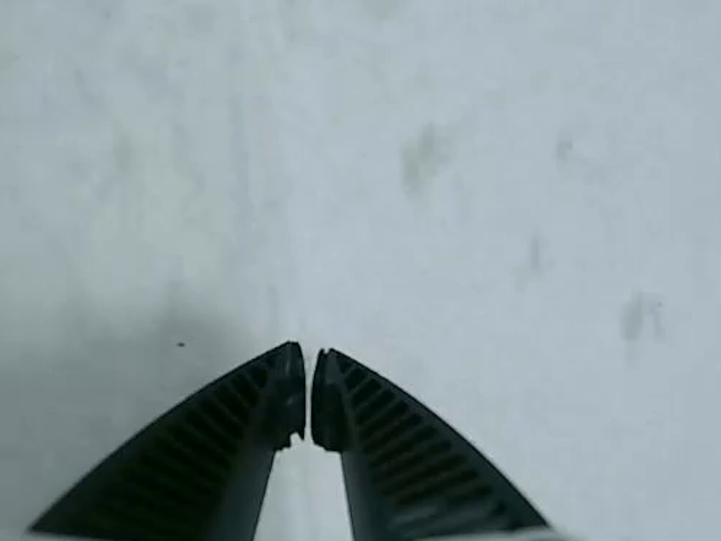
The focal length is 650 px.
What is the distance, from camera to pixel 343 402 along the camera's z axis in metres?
0.113

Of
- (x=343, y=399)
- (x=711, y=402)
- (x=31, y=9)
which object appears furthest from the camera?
(x=711, y=402)

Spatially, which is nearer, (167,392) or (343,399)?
(343,399)

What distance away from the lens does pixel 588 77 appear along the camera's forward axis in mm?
219

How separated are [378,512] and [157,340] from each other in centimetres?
8.4

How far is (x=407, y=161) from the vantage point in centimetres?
18.9

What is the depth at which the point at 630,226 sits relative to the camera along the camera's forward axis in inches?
8.67

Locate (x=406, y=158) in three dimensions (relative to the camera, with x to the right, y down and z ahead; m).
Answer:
(0.013, -0.033, 0.189)

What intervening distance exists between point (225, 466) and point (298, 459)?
7.5 cm

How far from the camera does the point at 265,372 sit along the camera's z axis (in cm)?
12.3

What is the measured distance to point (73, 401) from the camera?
0.480 ft

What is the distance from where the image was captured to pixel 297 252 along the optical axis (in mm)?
172

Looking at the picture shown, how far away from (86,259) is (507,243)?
4.71 inches

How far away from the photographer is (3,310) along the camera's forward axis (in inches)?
5.63

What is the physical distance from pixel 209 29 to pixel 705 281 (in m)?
0.183

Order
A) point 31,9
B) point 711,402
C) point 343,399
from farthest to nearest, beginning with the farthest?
point 711,402, point 31,9, point 343,399

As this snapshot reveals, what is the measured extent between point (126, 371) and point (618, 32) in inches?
7.57

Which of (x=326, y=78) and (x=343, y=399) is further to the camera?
(x=326, y=78)

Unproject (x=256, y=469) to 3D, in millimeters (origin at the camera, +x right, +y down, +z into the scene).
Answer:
(-17, 32, 105)

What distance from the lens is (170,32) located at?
0.541 ft

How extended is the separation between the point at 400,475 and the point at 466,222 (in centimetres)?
11.1

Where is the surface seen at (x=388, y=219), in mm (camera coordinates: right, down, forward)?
(8, -15, 184)
